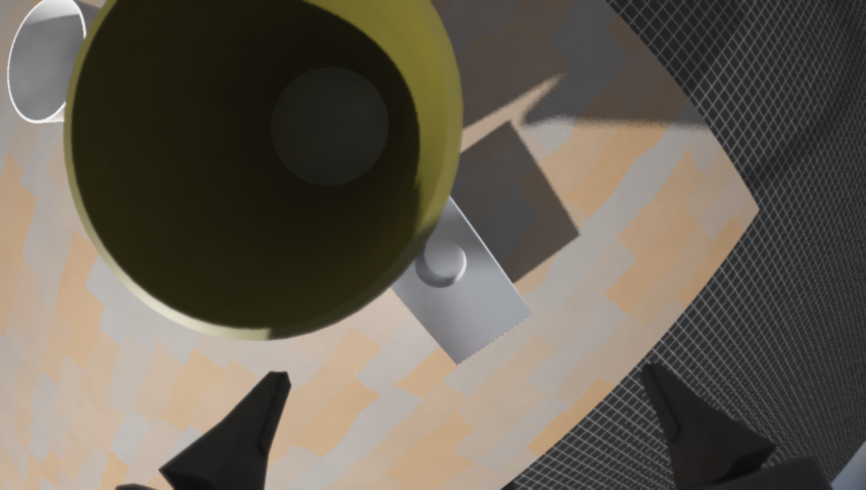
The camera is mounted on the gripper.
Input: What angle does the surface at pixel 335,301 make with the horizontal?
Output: 89°.
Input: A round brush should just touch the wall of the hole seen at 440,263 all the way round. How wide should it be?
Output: 0.9 in.
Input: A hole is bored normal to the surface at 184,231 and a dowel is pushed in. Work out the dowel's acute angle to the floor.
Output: 2°.
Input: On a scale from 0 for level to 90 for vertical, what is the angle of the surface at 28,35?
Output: 90°.
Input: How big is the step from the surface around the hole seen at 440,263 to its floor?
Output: 0.2 in.
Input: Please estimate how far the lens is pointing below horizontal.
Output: 73°.
